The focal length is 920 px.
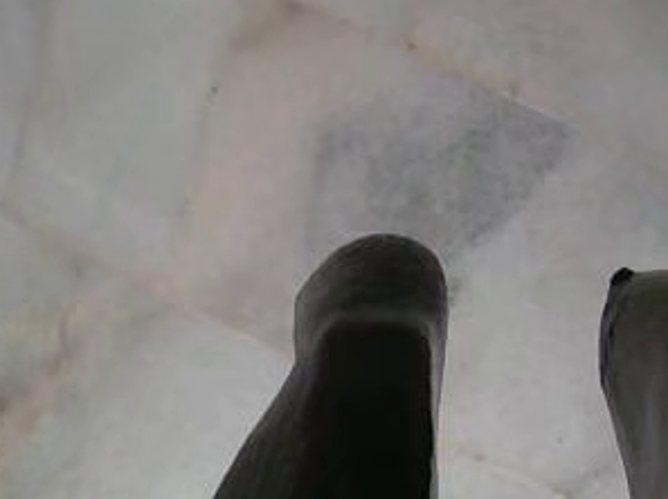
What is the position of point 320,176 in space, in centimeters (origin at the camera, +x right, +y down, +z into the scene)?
(-0.8, -5.3, 67.1)

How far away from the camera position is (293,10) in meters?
0.652

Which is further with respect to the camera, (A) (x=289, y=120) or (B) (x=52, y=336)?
(B) (x=52, y=336)

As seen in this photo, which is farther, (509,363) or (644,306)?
(509,363)

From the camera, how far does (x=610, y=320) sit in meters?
0.100

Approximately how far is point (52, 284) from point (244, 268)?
0.542 feet

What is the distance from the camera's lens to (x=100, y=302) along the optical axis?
75.0 centimetres

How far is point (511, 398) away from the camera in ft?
2.168

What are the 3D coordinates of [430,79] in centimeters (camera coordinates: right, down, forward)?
(6.8, -11.9, 63.2)

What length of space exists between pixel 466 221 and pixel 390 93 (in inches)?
4.15

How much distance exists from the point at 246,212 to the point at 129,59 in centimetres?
14.4

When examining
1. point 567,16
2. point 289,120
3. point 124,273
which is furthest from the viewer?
point 124,273

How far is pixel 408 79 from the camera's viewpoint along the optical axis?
2.090 ft

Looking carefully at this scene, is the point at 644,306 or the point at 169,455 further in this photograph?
the point at 169,455

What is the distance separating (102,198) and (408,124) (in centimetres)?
25.0

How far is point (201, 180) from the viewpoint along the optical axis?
701mm

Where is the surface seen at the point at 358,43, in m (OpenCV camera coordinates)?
(0.018, -0.145, 0.642)

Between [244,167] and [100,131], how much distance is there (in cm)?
12.0

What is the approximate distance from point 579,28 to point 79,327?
0.451m

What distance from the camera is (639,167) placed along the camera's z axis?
0.601m

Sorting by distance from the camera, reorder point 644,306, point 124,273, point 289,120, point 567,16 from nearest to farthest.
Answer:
point 644,306
point 567,16
point 289,120
point 124,273

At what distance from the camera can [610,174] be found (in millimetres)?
608

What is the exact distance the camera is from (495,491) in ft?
2.227
